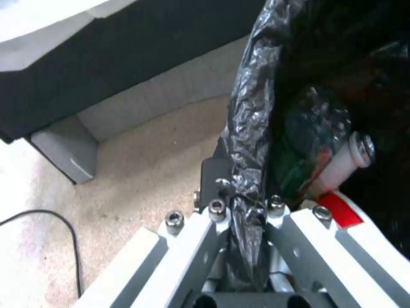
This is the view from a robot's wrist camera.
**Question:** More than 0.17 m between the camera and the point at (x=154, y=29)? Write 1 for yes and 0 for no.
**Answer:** 1

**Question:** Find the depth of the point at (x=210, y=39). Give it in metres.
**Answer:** 0.426 m

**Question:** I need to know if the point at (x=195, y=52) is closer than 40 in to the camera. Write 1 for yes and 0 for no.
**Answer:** 1

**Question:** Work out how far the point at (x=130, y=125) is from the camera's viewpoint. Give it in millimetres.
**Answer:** 679 mm

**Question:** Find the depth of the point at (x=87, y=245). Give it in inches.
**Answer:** 20.1 in

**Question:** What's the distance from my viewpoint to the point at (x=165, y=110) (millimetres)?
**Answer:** 678 mm

